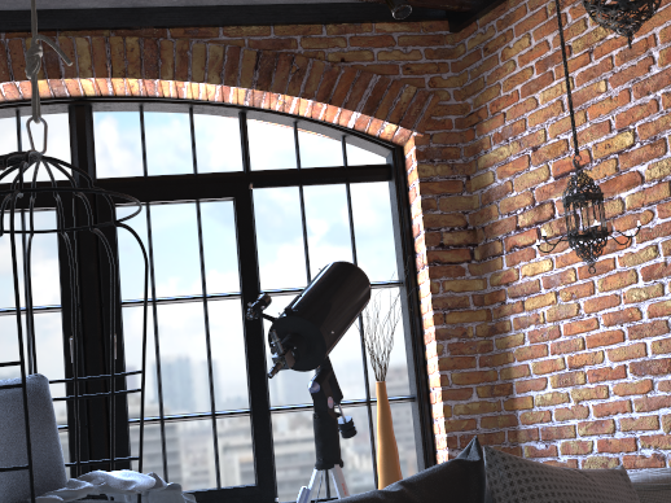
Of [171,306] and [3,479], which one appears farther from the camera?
[171,306]

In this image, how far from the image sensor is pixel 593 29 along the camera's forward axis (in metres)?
4.34

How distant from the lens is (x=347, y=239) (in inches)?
1706

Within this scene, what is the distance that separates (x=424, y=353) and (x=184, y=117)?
39.7m

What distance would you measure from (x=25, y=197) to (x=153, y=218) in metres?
38.5

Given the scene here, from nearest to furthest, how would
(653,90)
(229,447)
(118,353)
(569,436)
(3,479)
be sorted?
(3,479)
(653,90)
(569,436)
(118,353)
(229,447)

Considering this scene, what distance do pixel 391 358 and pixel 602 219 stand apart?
38.8m

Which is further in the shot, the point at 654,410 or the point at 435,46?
the point at 435,46

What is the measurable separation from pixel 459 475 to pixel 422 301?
293 cm

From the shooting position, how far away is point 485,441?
4.88 m

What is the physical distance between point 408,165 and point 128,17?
1.39 metres

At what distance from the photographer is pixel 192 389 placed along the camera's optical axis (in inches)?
1659

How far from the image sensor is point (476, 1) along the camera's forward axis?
4.96m

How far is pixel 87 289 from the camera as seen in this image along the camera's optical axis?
499cm

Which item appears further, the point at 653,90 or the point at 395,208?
the point at 395,208

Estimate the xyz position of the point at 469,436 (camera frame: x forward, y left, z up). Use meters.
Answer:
(4.88, -0.57, -0.79)

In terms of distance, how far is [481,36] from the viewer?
501cm

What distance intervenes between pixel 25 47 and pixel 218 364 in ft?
125

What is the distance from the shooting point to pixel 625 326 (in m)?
4.19

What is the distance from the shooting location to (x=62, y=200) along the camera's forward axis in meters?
5.05

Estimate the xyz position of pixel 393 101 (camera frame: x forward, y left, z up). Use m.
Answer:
(5.06, -0.25, 0.66)

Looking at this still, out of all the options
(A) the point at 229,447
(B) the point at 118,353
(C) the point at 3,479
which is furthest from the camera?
(A) the point at 229,447

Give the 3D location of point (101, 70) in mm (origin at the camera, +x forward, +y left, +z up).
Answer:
(4890, 989, 765)
